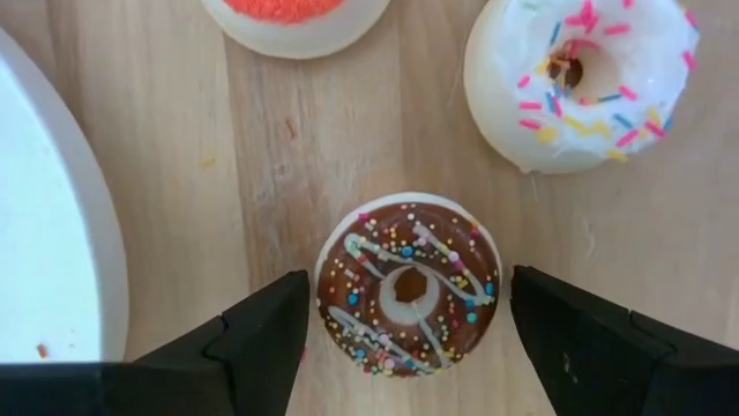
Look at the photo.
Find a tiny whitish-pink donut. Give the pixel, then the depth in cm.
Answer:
<584, 75>, 8.7 centimeters
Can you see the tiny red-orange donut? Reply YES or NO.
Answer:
YES
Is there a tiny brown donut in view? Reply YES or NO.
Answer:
YES
